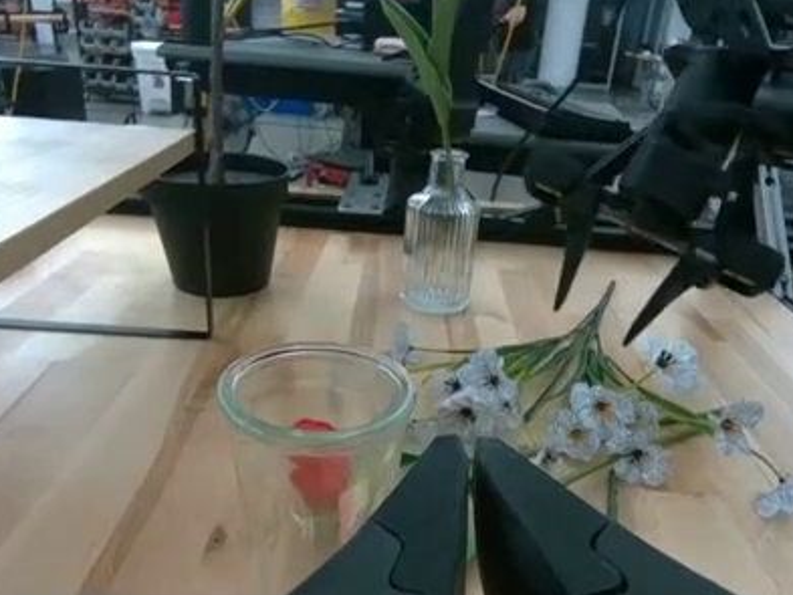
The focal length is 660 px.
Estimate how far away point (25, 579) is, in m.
0.270
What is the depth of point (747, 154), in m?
0.425
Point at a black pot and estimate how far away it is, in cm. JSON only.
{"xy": [237, 206], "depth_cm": 49.9}
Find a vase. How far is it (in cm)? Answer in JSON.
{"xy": [442, 212], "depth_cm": 49.8}
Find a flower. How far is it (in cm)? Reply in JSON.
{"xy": [739, 416], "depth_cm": 42.1}
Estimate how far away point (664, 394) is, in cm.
45.0
